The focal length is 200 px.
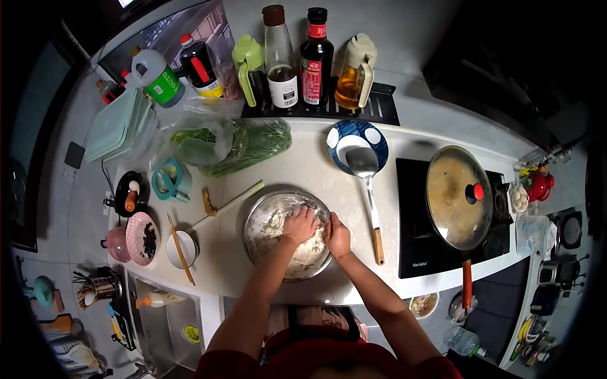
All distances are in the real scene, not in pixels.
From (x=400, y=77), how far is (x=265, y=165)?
0.500 m

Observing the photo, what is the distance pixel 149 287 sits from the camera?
57.2cm

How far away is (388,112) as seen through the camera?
44.7 centimetres

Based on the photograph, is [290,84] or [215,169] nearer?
[290,84]

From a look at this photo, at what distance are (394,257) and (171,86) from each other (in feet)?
3.155

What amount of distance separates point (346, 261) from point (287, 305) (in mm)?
273

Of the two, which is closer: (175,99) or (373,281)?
(373,281)

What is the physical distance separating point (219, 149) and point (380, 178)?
528mm

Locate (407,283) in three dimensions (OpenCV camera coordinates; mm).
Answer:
(364, 322, 553)

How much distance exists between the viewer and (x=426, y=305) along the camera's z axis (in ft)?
3.419

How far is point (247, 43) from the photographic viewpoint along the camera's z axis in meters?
0.289

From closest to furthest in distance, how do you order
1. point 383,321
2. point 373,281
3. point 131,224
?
point 383,321 → point 373,281 → point 131,224

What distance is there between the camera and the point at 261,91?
1.358 feet

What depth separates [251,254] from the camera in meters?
0.527

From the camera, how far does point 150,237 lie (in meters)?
0.552

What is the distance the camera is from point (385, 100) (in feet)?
1.502

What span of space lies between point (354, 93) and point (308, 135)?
10.81 inches

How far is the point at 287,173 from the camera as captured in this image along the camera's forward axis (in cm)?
64.8

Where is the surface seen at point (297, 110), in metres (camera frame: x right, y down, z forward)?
(-0.016, -0.202, 0.460)

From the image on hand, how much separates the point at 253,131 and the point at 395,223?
0.565 meters

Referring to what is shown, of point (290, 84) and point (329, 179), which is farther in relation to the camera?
point (329, 179)

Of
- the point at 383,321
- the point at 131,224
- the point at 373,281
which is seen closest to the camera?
the point at 383,321

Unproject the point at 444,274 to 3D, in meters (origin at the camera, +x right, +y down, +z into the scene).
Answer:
(0.548, 0.326, 0.558)
